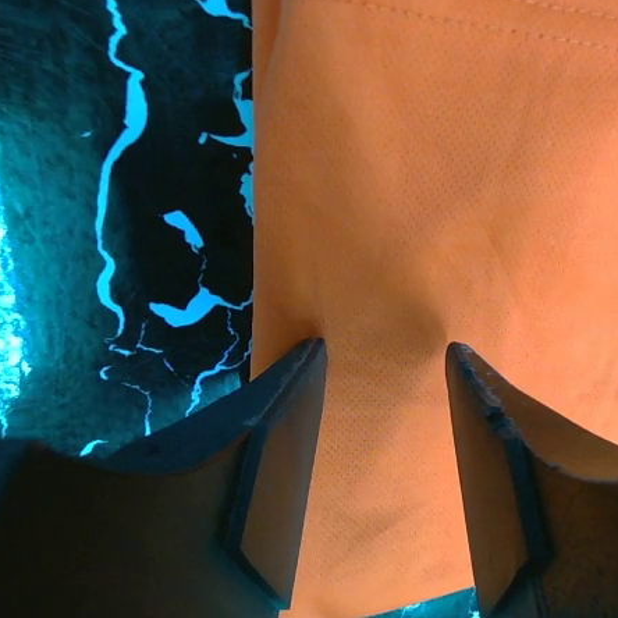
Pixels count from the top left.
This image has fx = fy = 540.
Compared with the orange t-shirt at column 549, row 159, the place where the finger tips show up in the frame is lower.
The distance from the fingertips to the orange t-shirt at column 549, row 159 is 2.9 inches.
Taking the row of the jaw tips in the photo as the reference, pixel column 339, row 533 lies below it.
